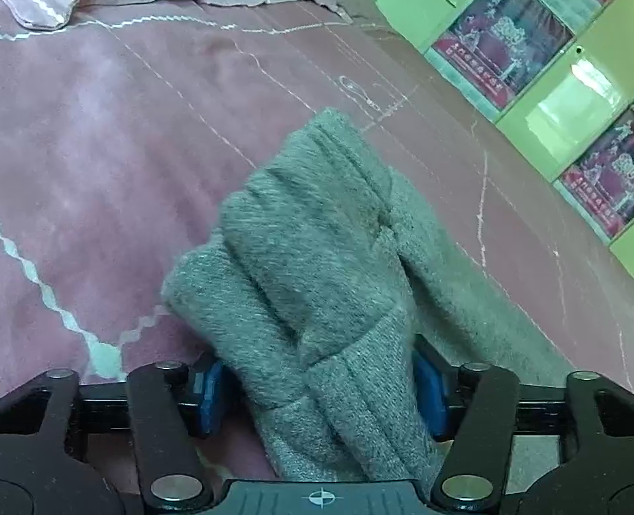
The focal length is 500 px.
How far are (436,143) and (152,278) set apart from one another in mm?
493

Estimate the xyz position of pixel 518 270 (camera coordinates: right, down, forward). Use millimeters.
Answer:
(195, 15, 456)

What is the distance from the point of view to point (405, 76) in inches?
30.09

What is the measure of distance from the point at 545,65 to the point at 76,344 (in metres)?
2.055

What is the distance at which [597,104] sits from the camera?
1741mm

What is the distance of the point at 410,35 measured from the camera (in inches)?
72.19

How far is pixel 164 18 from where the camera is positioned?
0.293 metres

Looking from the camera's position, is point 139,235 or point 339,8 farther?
point 339,8

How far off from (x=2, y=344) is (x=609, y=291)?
3.041ft

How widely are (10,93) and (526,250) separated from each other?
1.703ft

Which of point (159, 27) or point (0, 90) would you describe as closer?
point (0, 90)

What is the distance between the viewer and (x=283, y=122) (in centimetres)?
31.4

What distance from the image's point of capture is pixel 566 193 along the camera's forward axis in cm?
194.1

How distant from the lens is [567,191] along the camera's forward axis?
1937mm

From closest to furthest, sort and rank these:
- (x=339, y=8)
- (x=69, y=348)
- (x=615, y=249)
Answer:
(x=69, y=348) → (x=339, y=8) → (x=615, y=249)

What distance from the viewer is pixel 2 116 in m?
0.145

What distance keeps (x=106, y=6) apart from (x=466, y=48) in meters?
1.827

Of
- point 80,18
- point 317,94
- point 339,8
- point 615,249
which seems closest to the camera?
point 80,18

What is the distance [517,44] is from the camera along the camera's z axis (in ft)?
5.693

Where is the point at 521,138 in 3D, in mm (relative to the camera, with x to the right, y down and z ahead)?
(849, -485, 1895)

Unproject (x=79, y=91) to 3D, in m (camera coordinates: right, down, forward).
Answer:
(-0.101, -0.069, 0.184)

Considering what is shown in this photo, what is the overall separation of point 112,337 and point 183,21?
27.2 cm

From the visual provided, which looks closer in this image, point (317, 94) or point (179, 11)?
point (179, 11)
